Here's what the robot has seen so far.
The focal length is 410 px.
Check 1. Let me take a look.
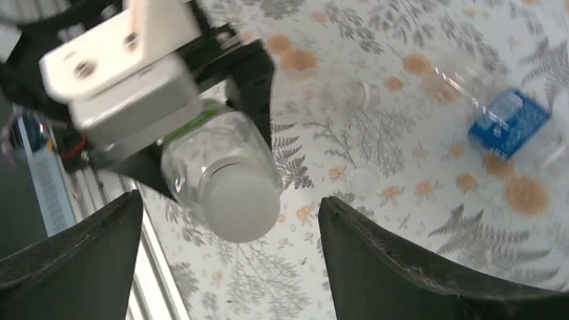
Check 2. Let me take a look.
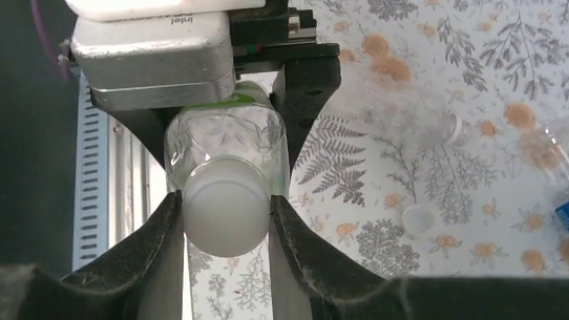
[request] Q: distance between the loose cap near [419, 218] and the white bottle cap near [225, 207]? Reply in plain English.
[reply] Estimated: 33.1 cm.
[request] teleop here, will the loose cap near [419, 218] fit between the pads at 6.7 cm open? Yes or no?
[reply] yes
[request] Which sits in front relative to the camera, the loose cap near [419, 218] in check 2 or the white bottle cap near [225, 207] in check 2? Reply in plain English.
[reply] Should be the white bottle cap.
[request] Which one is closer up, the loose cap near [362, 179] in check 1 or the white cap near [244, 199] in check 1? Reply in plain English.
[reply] That would be the white cap.
